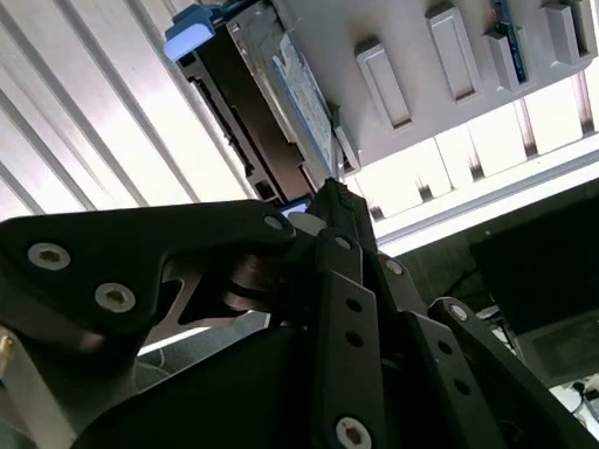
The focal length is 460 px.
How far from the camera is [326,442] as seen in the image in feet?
0.198

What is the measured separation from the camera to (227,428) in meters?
0.064

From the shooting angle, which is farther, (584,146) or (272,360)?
(584,146)

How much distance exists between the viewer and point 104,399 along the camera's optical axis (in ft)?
0.226

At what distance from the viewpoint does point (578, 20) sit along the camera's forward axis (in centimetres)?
26.2

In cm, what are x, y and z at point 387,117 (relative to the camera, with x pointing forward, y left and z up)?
(30.4, -5.8, 7.0)

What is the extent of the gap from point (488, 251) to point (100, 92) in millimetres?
1160

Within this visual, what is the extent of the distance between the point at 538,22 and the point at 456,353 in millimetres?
266

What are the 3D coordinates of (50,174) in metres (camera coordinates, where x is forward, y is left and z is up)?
(0.349, 0.186, 0.037)

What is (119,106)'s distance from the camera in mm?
323

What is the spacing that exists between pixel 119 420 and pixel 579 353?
1.193 metres

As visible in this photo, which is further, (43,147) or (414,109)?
(43,147)

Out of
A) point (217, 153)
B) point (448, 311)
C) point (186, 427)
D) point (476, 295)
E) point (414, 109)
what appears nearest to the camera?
point (186, 427)

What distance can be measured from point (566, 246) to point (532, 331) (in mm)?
274

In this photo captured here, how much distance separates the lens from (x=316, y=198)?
6.11 inches

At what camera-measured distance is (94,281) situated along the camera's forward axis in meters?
0.074

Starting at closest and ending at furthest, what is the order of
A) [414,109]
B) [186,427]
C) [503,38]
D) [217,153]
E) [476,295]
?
[186,427] < [503,38] < [414,109] < [217,153] < [476,295]

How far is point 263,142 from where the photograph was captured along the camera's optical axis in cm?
17.2

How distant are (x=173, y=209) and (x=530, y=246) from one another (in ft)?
4.148

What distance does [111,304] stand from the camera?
7.1cm

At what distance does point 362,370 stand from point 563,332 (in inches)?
43.08

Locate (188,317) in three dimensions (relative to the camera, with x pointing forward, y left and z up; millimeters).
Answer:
(105, 25, -21)

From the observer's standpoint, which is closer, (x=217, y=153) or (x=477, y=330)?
(x=477, y=330)
